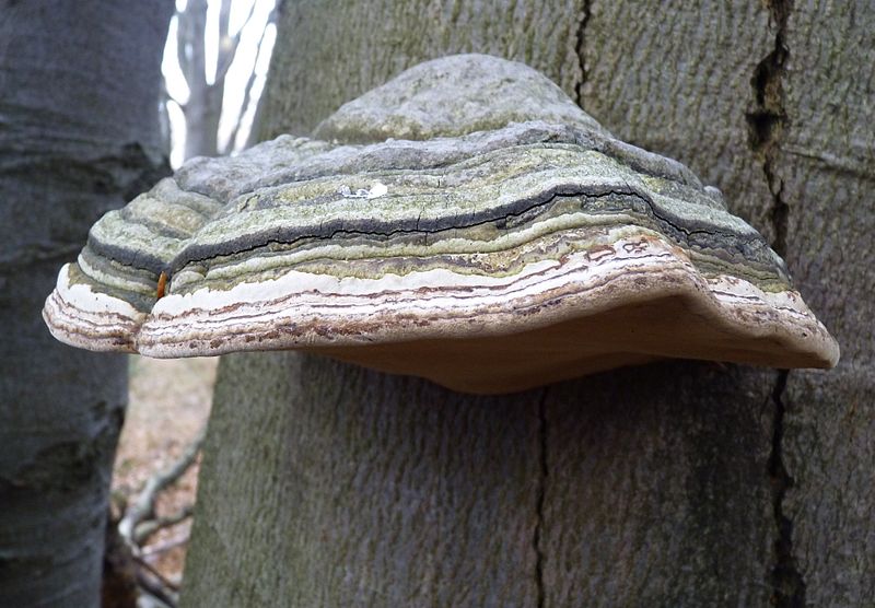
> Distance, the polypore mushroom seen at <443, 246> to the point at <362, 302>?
Approx. 36 mm
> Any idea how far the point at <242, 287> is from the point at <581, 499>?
Approx. 232 mm
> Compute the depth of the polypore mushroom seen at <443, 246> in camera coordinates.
Approx. 361 mm
